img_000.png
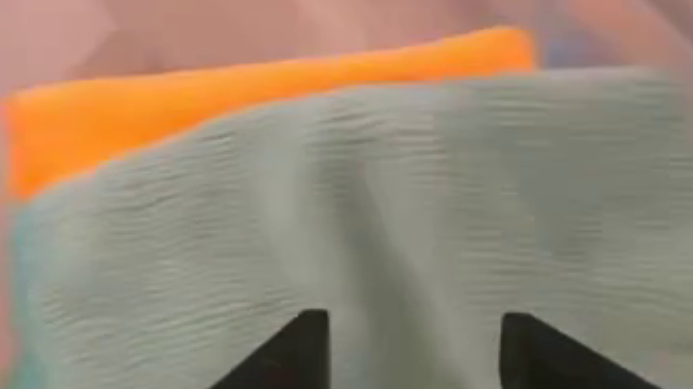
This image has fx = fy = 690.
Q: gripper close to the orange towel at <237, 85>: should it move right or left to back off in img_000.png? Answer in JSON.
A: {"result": "right"}
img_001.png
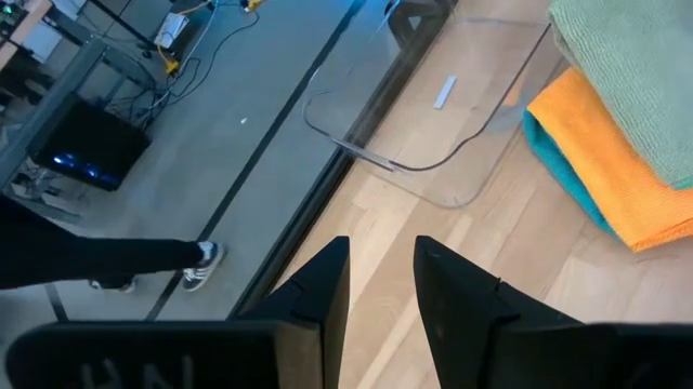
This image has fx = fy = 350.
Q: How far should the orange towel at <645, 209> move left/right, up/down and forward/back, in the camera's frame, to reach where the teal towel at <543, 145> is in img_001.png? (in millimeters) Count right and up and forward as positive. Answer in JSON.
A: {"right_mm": -32, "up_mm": 56, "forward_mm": 72}
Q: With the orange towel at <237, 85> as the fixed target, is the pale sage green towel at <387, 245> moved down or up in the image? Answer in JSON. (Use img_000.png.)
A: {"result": "up"}
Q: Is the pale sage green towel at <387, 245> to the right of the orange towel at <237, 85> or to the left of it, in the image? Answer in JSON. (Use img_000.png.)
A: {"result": "right"}
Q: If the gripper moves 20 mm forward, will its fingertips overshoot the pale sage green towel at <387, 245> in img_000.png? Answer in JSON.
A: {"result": false}
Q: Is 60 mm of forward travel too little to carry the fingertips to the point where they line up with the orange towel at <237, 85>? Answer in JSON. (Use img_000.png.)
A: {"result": true}
